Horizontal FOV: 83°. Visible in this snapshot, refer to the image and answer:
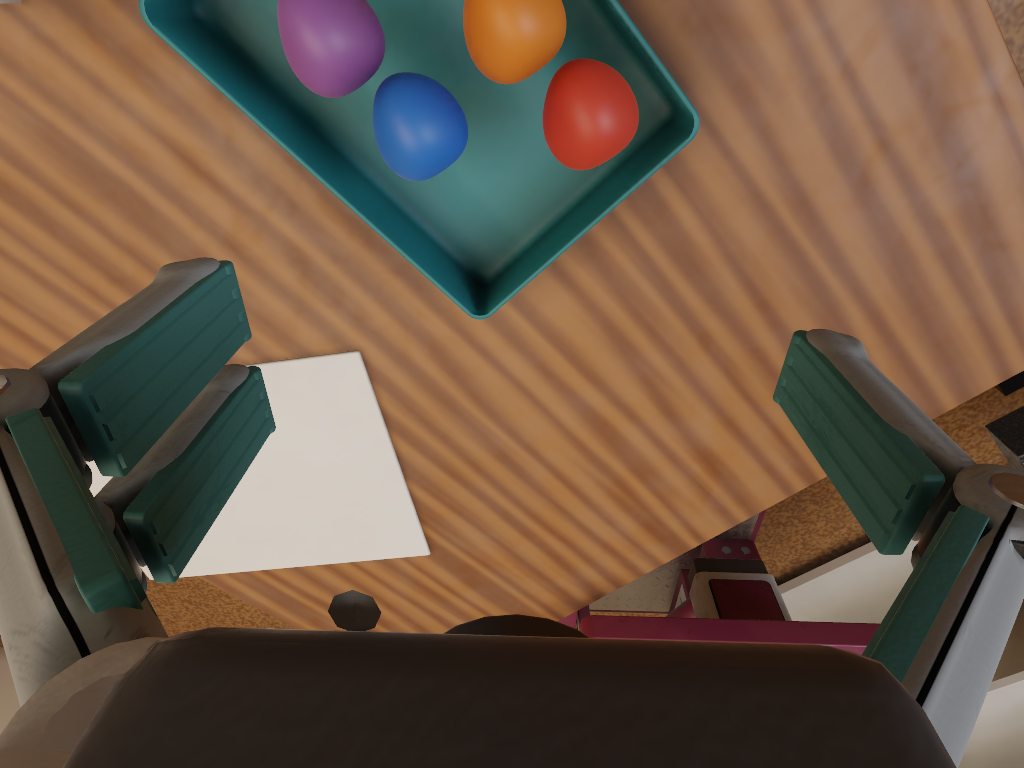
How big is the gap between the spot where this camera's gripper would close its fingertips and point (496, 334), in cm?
27.3

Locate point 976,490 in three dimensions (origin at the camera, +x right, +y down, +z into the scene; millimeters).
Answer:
(68, 16, 84)

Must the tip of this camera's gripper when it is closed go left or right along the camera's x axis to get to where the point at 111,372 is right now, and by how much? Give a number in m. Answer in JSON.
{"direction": "left", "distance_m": 0.062}

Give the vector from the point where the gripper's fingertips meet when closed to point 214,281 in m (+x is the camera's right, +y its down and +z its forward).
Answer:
(-0.061, -0.014, -0.018)

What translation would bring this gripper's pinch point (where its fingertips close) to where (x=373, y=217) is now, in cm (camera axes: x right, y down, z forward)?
(-7.7, -8.5, 18.3)

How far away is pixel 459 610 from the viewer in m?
0.58

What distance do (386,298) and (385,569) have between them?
11.22 inches

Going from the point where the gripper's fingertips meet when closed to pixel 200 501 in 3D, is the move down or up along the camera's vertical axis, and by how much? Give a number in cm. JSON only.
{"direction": "down", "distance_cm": 2.9}

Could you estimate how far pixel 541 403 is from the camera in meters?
0.44

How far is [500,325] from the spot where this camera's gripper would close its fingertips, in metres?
0.27

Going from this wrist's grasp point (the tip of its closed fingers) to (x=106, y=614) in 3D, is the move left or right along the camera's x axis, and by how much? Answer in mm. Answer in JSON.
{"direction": "left", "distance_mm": 40}

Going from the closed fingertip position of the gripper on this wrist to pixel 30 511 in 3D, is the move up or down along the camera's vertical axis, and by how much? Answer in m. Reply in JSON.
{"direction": "down", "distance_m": 0.020}

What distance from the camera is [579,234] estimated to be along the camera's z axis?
0.31 m

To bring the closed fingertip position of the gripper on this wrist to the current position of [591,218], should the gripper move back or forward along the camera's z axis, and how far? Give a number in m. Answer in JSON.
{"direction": "forward", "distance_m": 0.179}

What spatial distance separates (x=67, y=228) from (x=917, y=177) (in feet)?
1.72

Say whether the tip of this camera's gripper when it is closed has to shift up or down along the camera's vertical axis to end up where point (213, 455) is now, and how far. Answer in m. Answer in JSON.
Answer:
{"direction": "down", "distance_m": 0.021}

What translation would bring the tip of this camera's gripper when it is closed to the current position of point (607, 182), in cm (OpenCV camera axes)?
(5.3, -11.0, 19.8)

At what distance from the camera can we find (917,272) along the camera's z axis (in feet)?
1.22

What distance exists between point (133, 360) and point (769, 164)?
347mm

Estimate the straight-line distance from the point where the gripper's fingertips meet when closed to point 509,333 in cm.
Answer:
27.2
